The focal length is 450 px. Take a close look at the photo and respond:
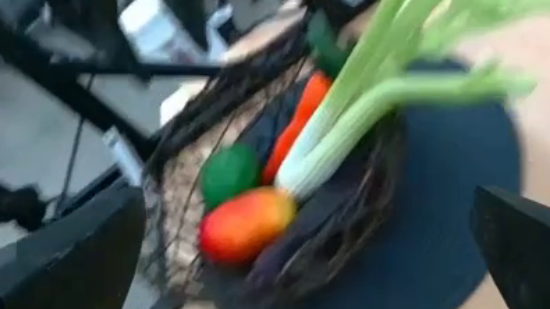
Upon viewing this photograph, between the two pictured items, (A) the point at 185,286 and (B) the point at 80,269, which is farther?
(A) the point at 185,286

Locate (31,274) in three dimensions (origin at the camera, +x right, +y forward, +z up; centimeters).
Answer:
(-3.5, 6.5, -1.7)

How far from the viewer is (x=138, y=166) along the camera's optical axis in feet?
2.190

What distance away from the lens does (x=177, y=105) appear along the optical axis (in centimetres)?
80.6

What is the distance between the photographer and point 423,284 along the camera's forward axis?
374 millimetres

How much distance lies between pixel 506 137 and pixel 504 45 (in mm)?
120

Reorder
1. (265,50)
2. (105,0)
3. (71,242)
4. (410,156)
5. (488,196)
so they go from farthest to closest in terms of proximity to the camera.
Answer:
(265,50)
(410,156)
(105,0)
(488,196)
(71,242)

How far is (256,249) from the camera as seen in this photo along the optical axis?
1.492 feet

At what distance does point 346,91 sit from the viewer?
1.198 feet

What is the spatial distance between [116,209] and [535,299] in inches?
3.27

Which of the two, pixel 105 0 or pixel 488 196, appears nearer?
pixel 488 196

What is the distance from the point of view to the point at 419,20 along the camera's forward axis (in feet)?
1.024

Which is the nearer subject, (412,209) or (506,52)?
(412,209)

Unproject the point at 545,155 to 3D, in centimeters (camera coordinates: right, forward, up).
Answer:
(22.4, 37.8, 0.0)

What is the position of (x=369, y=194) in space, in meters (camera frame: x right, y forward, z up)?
(0.071, 0.345, -0.030)

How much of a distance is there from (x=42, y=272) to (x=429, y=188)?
39.4 centimetres

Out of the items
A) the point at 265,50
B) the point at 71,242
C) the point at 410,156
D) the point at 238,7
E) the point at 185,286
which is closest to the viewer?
the point at 71,242

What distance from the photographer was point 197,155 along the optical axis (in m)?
0.684

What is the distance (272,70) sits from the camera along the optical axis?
669 millimetres

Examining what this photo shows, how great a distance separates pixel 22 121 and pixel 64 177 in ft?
5.772

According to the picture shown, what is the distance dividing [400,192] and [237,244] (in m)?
0.166

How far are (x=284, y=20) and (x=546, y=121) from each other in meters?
0.473

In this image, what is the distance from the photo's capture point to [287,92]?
62.1 cm
